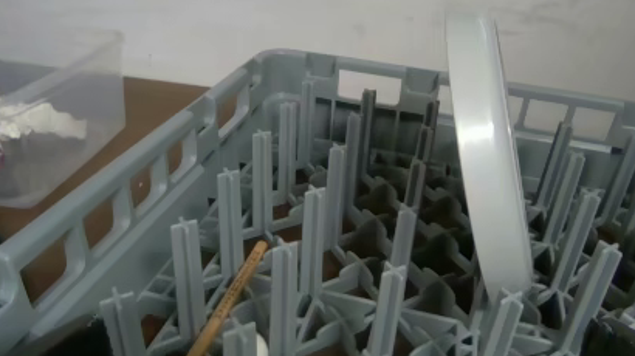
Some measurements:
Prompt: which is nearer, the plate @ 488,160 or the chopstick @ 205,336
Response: plate

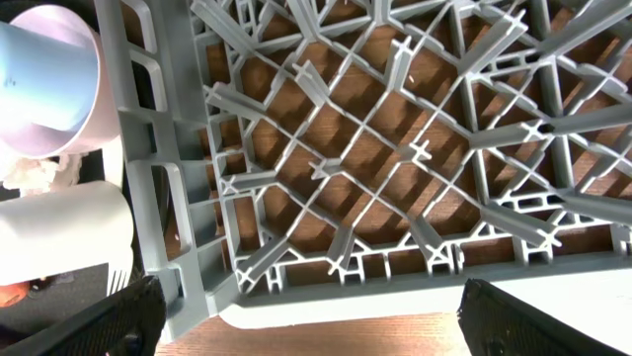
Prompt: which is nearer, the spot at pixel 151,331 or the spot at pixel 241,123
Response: spot at pixel 151,331

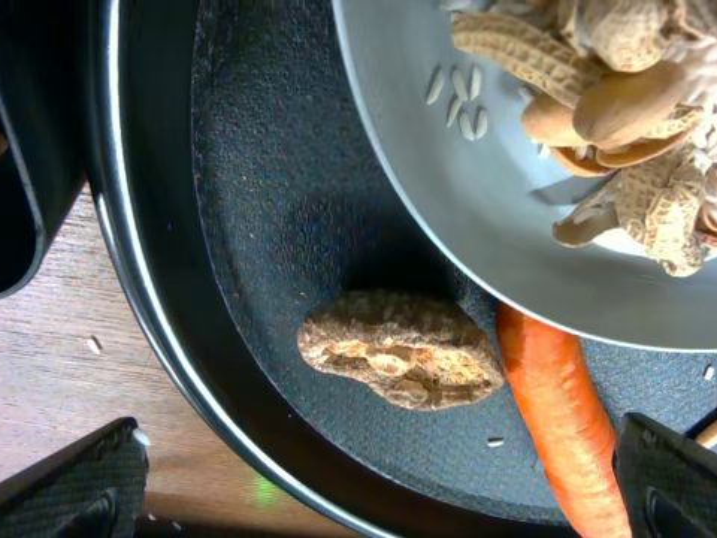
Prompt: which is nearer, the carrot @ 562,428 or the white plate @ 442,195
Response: white plate

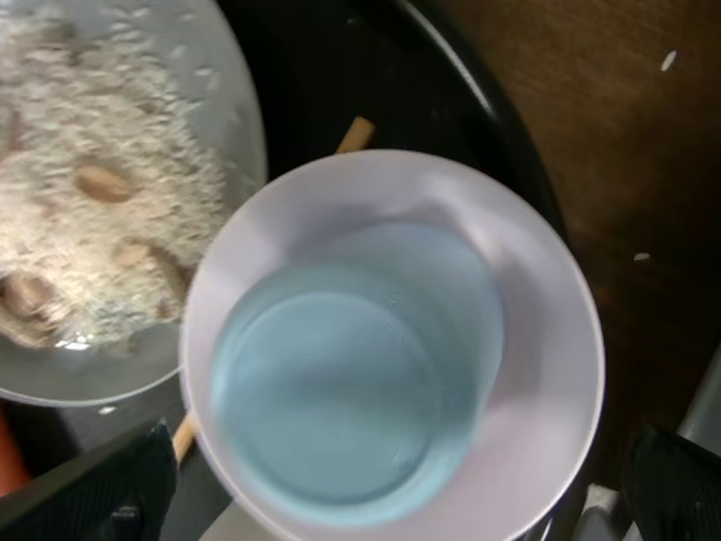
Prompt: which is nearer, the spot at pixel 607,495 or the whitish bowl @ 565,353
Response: whitish bowl @ 565,353

